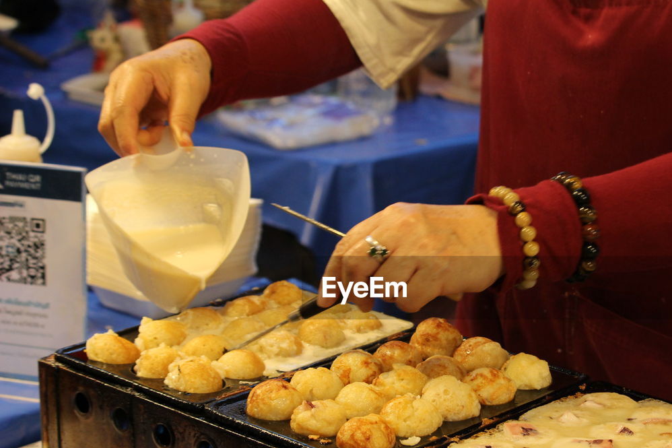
how far between the white plastic pitcher located at (172, 217) and the beaded bracelet located at (585, 226)
=> 0.41 m
how much deeper in the frame is the white plastic pitcher located at (172, 217) than the browned takoyaki ball located at (365, 436)
=> 0.29 m
In this picture, how far from the camera is pixel (559, 270)?
=> 1.04 m
Give me the range from the camera to the beaded bracelet located at (585, 226).
=> 1.03 m
Distance from camera to pixel (610, 286): does it exceed 2 m? (yes/no)
=> no
Please report the distance between the lens and pixel (23, 173).
=> 1.42 m
